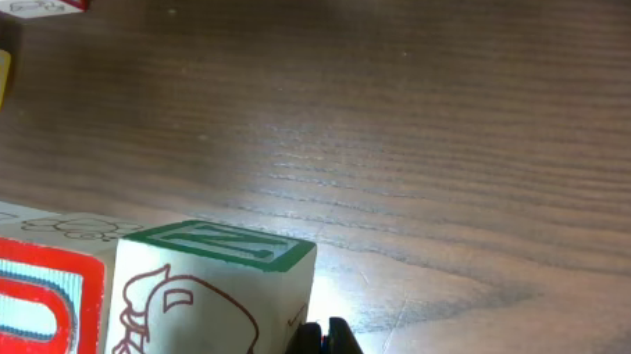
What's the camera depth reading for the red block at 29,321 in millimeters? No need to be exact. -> 75 millimetres
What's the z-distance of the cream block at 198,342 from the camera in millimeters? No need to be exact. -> 69 millimetres
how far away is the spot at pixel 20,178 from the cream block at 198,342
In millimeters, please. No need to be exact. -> 199 millimetres
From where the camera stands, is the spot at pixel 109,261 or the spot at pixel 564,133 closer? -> the spot at pixel 109,261
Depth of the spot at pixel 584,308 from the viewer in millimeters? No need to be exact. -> 204 millimetres
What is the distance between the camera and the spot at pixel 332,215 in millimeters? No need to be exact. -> 209 millimetres
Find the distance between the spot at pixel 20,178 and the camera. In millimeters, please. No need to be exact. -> 220 millimetres
